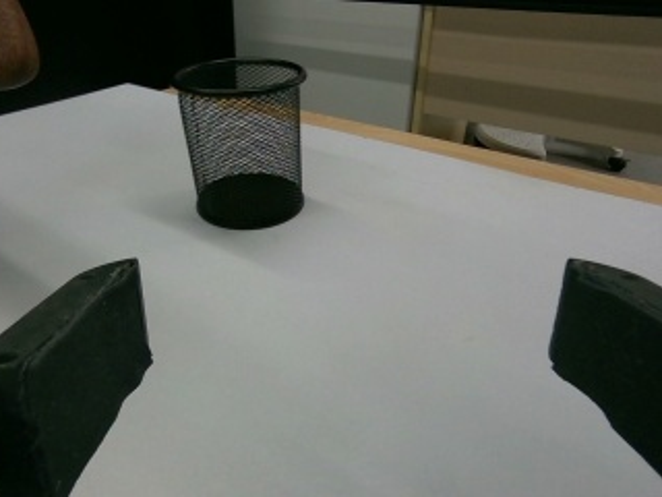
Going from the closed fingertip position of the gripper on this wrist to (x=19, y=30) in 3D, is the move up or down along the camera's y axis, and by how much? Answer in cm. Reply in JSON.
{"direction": "up", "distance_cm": 10.2}

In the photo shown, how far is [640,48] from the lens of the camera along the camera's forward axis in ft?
3.73

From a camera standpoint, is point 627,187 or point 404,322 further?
point 627,187

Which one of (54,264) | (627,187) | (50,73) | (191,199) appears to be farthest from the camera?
(50,73)

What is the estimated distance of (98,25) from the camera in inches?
48.00

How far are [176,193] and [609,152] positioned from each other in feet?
6.63

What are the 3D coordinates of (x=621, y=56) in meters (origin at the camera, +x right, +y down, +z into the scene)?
(0.732, -0.483, 1.165)

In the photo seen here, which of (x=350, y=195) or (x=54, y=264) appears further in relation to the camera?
(x=350, y=195)

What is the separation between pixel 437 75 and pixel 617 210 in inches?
47.85

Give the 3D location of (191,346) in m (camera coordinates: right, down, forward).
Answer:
(-0.070, 0.049, 0.222)

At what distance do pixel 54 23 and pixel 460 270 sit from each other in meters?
1.29

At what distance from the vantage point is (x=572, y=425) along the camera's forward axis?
0.627 ft

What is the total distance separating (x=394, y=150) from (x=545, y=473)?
0.33 m

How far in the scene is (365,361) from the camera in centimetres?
21.7

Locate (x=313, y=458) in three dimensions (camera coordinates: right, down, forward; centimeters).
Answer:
(-0.7, 8.2, 17.4)

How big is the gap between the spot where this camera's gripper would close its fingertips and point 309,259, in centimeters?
17.5

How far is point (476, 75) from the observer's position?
54.29 inches

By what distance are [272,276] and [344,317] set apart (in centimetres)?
5.5

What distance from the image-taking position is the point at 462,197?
363mm

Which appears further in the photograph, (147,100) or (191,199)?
(147,100)

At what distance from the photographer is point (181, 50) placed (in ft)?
4.97

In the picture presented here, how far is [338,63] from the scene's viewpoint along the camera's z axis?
61.89 inches

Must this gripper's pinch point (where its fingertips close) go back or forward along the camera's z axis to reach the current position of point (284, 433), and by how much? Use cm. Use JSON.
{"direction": "forward", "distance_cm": 7.0}

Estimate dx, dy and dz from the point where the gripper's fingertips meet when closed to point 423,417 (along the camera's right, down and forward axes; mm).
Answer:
(36, 65, 80)

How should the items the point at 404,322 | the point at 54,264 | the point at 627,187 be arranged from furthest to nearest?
the point at 627,187 > the point at 54,264 > the point at 404,322

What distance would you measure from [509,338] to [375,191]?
0.17m

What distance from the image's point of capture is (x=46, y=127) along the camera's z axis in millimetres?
487
